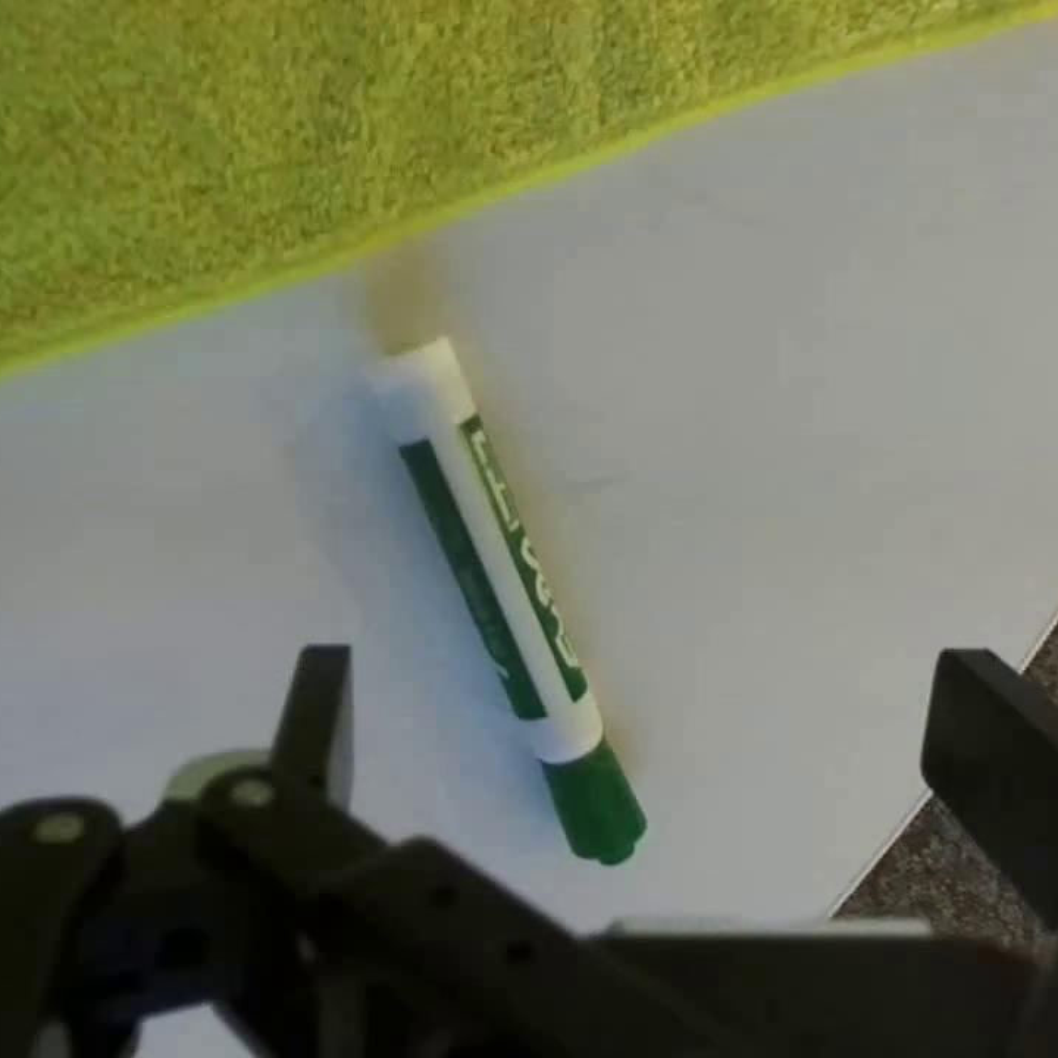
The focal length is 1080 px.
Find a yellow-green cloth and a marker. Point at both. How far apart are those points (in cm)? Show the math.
Yellow-green cloth: pixel (83, 177), depth ≈ 21.0 cm
Marker: pixel (512, 587), depth ≈ 22.3 cm
Gap in the image plane ≈ 11.6 cm
Depth gap = 22.3 - 21.0 = 1.3 cm
Total distance = √(gap in the image plane² + depth gap²) = √(11.6² + 1.3²) = 11.7 cm
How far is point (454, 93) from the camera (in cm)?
21.3
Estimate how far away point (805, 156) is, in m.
0.218
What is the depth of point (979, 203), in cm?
22.1
